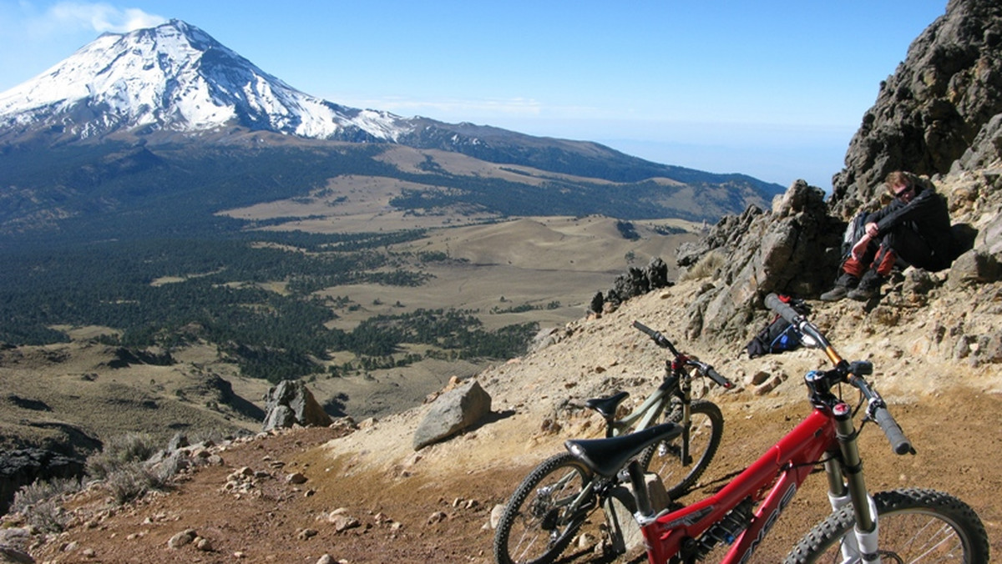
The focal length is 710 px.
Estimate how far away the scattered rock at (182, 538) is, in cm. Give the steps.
Edges: (166, 545), (196, 532)
Physical size ~ 32.5 cm
Apparent size = sqrt((196 - 166)**2 + (545 - 532)**2) = 33 px
Depth = focal length * physical size / apparent size = 710 * 32.5 / 33 = 699.2 cm
